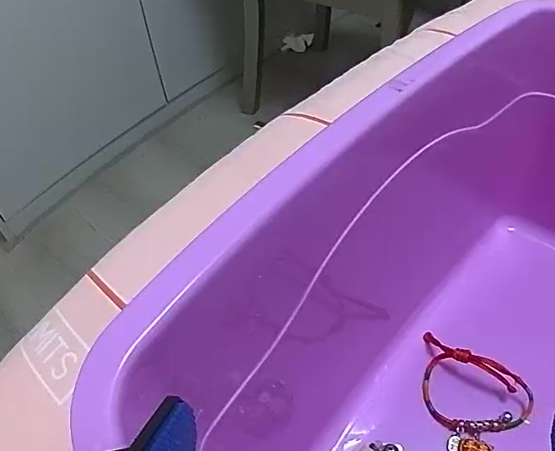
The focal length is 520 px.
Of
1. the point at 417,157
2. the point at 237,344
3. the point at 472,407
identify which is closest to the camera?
the point at 237,344

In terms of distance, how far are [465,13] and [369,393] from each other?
0.56 meters

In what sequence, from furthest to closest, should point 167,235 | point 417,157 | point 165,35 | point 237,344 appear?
point 165,35, point 167,235, point 417,157, point 237,344

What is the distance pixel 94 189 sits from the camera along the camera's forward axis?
4.051 ft

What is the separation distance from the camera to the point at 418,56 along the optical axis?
1.844 ft

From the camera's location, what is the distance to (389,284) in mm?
277

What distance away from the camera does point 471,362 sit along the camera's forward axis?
0.944 feet

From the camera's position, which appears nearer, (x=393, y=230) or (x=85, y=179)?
(x=393, y=230)

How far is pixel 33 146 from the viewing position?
107.8 cm

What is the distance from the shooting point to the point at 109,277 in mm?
403

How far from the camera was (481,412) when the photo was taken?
28.6 centimetres

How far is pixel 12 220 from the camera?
113.2 cm

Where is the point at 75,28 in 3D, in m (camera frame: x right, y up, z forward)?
(-0.452, 0.425, 0.998)

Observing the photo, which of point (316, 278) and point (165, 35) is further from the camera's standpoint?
point (165, 35)

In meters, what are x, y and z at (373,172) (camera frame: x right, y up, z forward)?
(0.040, 0.022, 0.211)

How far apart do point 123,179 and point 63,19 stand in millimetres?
429

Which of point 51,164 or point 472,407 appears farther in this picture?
point 51,164

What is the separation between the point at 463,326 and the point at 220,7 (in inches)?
44.76

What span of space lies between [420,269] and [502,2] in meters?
0.56

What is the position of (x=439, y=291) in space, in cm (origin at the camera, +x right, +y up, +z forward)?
(11.3, -4.7, 34.6)

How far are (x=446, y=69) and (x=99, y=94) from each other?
42.31 inches

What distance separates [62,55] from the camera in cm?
101.2

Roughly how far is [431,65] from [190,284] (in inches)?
5.85
